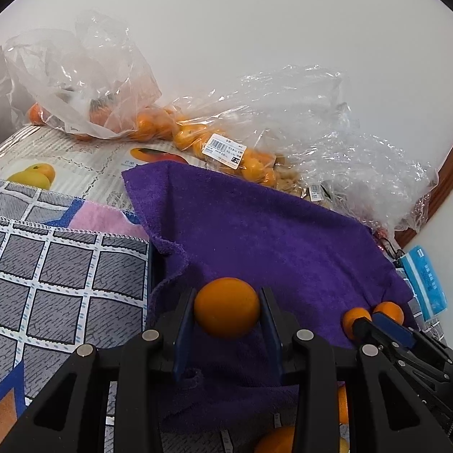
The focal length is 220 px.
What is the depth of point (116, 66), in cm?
13.6
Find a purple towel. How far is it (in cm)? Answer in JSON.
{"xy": [219, 224], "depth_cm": 21.6}
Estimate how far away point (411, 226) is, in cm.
43.2
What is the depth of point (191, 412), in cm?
7.1
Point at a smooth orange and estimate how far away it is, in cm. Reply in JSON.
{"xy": [227, 307], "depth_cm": 10.0}
